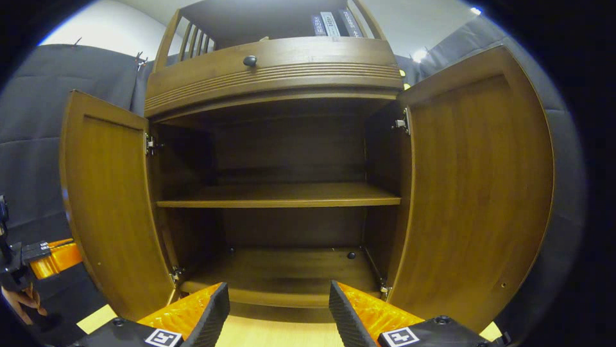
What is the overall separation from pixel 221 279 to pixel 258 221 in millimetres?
276

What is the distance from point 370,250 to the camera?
0.54 m

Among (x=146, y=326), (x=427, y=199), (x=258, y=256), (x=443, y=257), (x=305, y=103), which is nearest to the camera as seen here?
(x=146, y=326)

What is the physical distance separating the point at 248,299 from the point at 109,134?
0.50 meters

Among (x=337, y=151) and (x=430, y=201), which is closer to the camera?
(x=430, y=201)

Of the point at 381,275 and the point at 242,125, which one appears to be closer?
the point at 381,275

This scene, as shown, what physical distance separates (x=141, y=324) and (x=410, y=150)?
373mm

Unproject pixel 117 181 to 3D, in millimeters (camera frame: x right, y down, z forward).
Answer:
(-343, 1, 258)

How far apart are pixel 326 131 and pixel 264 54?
0.38 meters

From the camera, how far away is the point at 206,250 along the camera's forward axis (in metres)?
0.55

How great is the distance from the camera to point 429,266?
0.23 metres

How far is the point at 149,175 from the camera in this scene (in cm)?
34.1

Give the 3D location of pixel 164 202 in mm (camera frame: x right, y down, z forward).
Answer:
(-307, 61, 362)

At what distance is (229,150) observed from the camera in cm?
65.7

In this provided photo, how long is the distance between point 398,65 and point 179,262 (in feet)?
2.27

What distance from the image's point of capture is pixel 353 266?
52.6 cm

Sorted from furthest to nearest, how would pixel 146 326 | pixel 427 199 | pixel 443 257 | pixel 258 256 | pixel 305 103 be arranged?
pixel 258 256
pixel 305 103
pixel 427 199
pixel 443 257
pixel 146 326

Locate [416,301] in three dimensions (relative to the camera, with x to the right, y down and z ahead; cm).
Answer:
(18.6, 21.6, 23.5)

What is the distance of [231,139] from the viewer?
2.143 ft

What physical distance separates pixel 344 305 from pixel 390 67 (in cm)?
37.9

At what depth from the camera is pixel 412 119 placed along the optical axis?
11.41 inches

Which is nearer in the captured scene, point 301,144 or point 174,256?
point 174,256

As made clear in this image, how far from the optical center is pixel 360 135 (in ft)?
2.11
